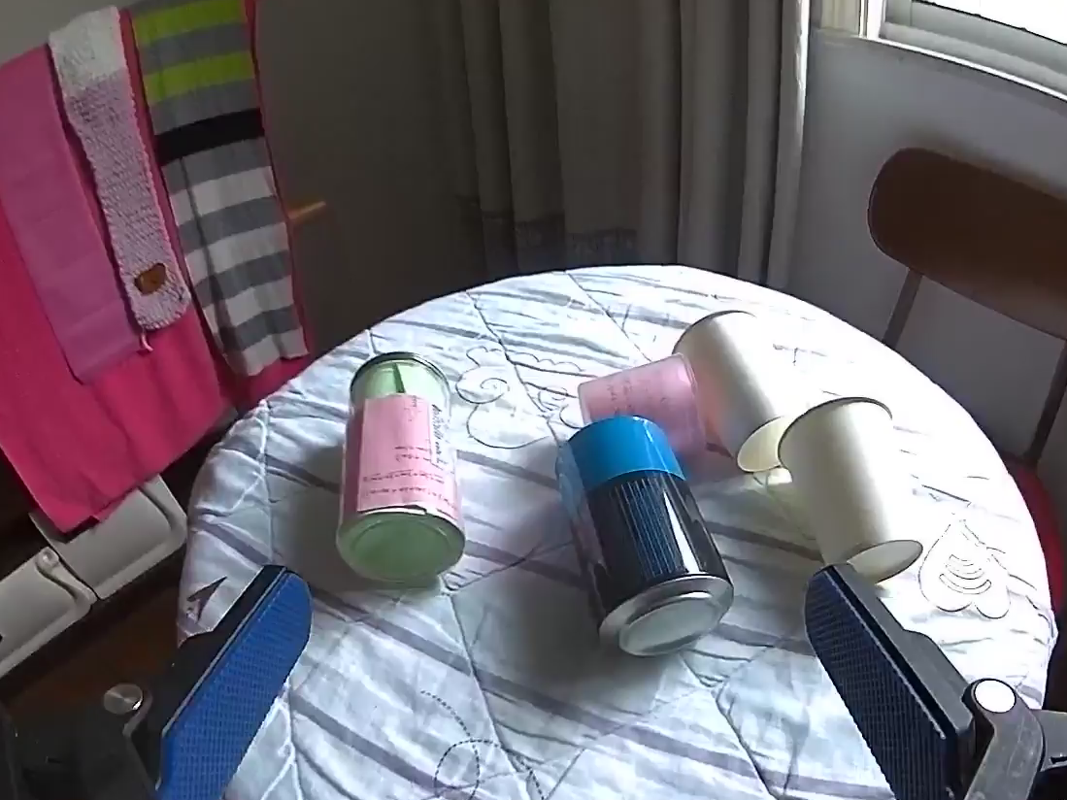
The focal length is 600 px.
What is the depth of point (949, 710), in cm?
6.1
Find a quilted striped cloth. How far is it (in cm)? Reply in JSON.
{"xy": [191, 36], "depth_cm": 70.3}
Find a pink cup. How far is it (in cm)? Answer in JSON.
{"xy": [655, 391], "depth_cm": 33.3}
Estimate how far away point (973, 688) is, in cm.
6.3
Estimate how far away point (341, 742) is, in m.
0.229
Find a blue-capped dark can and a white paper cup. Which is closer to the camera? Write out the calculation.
Blue-capped dark can: pixel (650, 557), depth ≈ 24.1 cm
White paper cup: pixel (845, 465), depth ≈ 27.3 cm
Compare the depths: 24.1 < 27.3
Closer to the camera: blue-capped dark can
